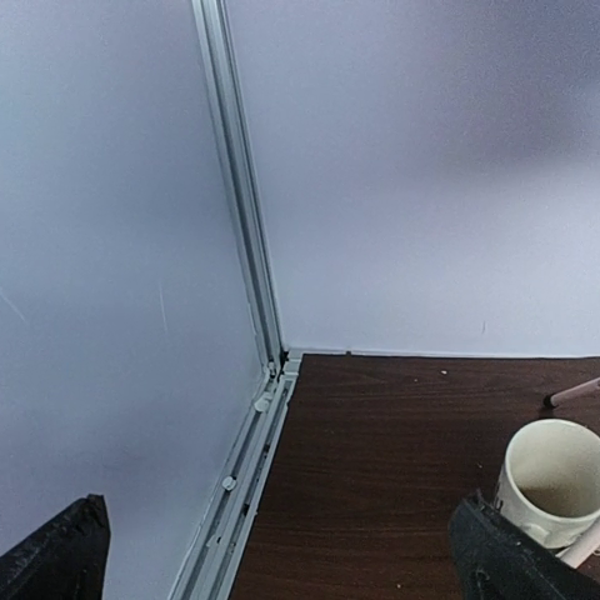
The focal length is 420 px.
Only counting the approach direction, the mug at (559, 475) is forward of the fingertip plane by 0.136 meters.
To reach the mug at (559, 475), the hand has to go right.
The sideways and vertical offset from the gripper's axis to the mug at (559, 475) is 0.233 meters to the right and 0.153 meters down.
